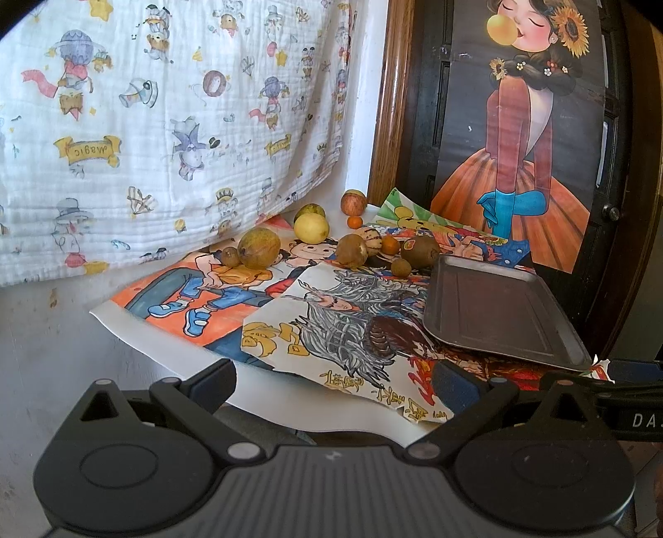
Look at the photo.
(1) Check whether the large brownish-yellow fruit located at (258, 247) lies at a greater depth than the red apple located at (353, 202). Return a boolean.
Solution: false
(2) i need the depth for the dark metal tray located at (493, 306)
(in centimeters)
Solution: 37.4 cm
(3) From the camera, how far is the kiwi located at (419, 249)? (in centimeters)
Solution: 45.0 cm
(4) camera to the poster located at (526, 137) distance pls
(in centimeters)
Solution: 78.8 cm
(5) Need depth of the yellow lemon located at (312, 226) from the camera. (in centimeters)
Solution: 50.0 cm
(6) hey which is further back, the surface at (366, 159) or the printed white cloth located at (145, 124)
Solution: the surface at (366, 159)
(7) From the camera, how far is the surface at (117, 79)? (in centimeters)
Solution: 18.1 cm
